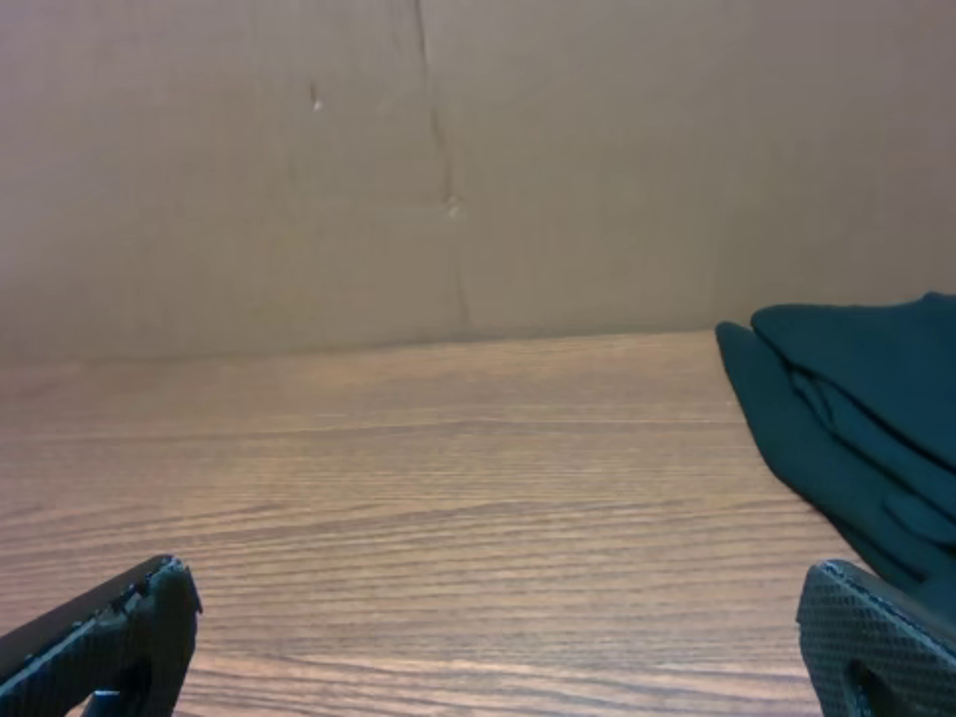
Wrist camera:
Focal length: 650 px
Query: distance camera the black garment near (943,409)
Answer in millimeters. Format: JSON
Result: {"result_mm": 415}
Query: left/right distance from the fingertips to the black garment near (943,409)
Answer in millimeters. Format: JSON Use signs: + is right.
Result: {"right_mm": 287}
